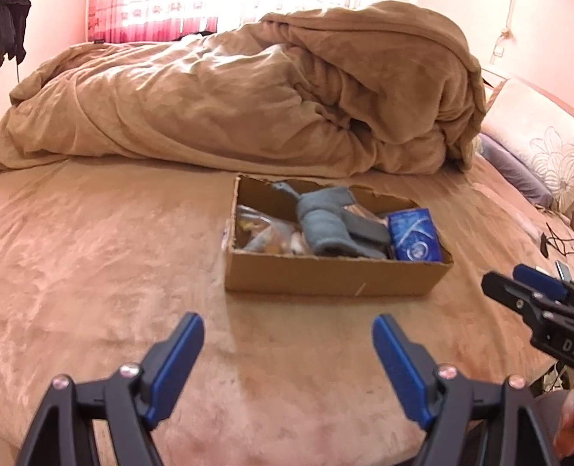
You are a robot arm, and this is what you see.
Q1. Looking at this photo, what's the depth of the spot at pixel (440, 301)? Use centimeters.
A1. About 30.2 centimeters.

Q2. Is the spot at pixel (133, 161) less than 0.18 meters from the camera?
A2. No.

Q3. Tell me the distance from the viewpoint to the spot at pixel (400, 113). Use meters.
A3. About 0.392 meters.

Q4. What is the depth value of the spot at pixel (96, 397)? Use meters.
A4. About 0.057 meters.

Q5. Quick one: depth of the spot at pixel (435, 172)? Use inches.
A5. About 25.0 inches.

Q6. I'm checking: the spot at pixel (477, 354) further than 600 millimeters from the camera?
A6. No.

